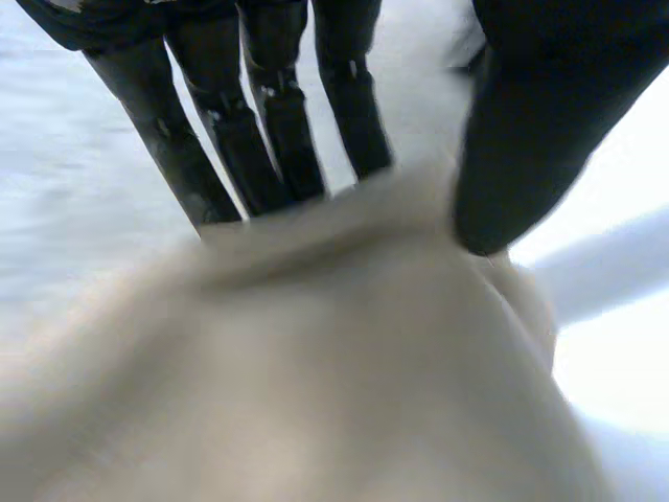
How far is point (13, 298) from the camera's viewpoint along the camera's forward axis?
1.925 ft

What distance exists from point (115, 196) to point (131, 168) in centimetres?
6.8

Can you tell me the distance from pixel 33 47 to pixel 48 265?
18.45 inches

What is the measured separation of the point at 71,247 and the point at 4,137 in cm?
23.1

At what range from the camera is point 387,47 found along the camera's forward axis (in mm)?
1094

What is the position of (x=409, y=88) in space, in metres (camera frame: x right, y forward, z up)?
(0.191, 1.059, 0.430)

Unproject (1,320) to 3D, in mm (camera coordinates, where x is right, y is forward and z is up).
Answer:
(-467, 568, -92)

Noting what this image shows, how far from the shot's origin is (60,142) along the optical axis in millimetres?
723

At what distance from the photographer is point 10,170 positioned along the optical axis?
664mm

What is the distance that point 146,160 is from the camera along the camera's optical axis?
30.92 inches

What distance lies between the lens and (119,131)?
78.7cm

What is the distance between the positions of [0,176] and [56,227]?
122mm

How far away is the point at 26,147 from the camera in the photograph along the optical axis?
69.3cm

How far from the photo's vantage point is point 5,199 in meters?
0.642

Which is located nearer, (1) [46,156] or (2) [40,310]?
(2) [40,310]

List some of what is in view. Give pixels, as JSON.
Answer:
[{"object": "shorts", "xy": [345, 366]}]
